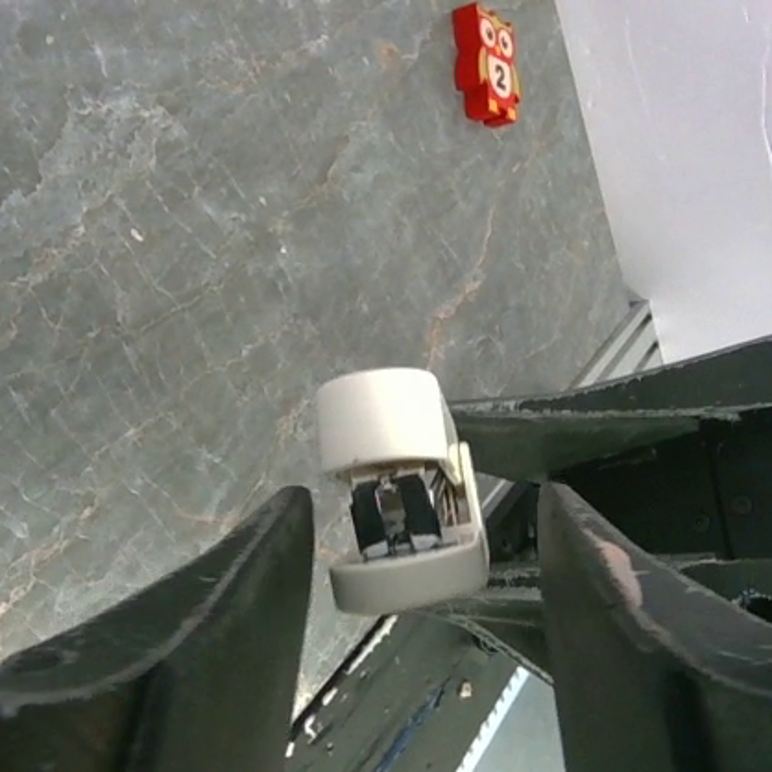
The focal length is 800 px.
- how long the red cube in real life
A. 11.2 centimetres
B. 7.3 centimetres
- B.
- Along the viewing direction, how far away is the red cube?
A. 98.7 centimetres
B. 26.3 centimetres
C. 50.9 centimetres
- C.
